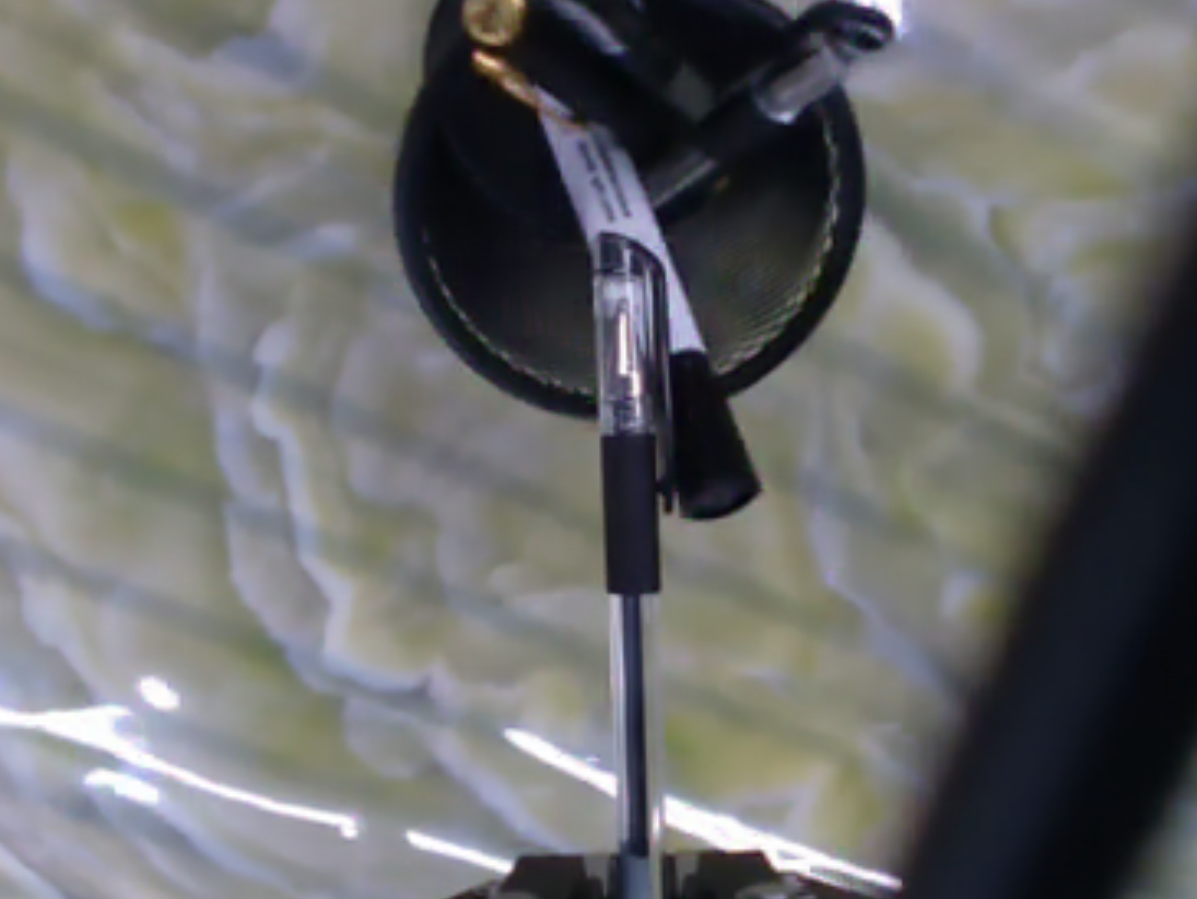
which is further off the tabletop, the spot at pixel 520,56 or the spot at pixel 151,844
spot at pixel 520,56
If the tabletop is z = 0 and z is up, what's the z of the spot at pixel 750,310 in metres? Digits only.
0.092
